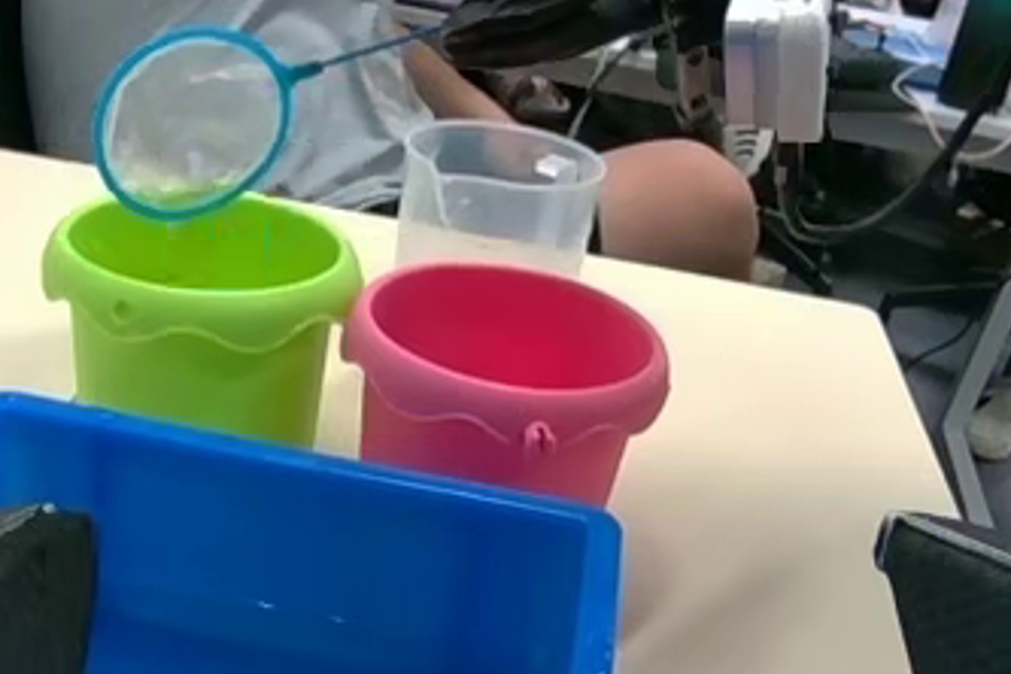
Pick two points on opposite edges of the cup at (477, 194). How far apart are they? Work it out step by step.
Real span ≈ 8.9 cm
Edge pixels: (406, 190), (597, 201)
Span in the image = √((597 - 406)² + (201 - 190)²) = 191 px
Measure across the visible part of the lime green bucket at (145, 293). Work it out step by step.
Real span ≈ 10.6 cm
Edge pixels: (43, 271), (325, 333)
Span in the image = √((325 - 43)² + (333 - 271)²) = 289 px
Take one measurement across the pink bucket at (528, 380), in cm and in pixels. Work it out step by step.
Real span ≈ 11.2 cm
Edge pixels: (345, 345), (664, 406)
Span in the image = √((664 - 345)² + (406 - 345)²) = 325 px
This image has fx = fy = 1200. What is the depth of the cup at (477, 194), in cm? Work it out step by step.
Distance = focal length · real span / span in the image = 1200 · 8.9 / 191 = 55.9 cm
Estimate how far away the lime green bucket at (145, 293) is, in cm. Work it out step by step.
Distance = focal length · real span / span in the image = 1200 · 10.6 / 289 = 44.0 cm
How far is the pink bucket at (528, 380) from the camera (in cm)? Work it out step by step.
Distance = focal length · real span / span in the image = 1200 · 11.2 / 325 = 41.4 cm
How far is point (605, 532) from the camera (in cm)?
33.8
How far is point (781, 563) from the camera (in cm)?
47.9
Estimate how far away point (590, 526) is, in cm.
34.0
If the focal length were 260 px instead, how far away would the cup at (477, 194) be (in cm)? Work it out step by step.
Distance = focal length · real span / span in the image = 260 · 8.9 / 191 = 12.1 cm
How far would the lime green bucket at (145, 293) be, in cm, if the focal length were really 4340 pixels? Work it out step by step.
Distance = focal length · real span / span in the image = 4340 · 10.6 / 289 = 159.2 cm
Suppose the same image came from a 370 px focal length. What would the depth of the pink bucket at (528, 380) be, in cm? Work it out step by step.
Distance = focal length · real span / span in the image = 370 · 11.2 / 325 = 12.8 cm
